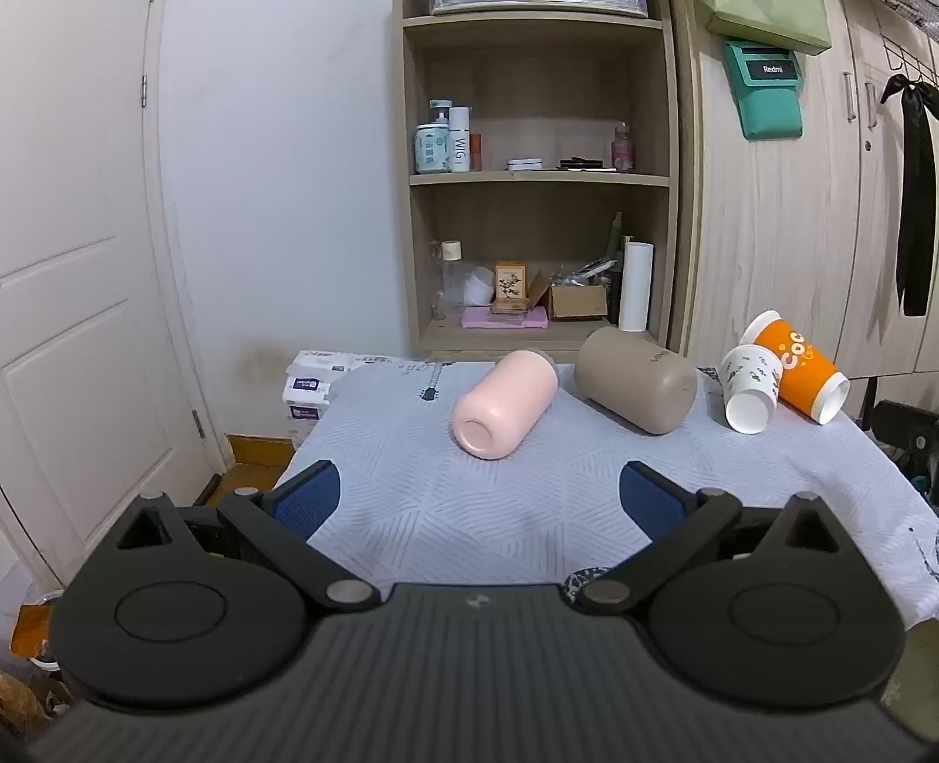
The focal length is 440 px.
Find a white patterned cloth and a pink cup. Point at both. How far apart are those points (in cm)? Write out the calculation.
White patterned cloth: pixel (422, 512), depth ~ 30.4 cm
Pink cup: pixel (493, 417), depth ~ 34.0 cm
Difference in the image plane ~ 8.5 cm
Depth difference = 34.0 - 30.4 = 3.6 cm
Distance = sqrt(difference in the image plane**2 + depth difference**2) = sqrt(8.5**2 + 3.6**2) = 9.2 cm
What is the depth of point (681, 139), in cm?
63.7
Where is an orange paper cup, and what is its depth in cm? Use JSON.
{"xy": [813, 385], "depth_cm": 36.3}
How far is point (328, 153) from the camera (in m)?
1.029
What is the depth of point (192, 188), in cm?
106.4
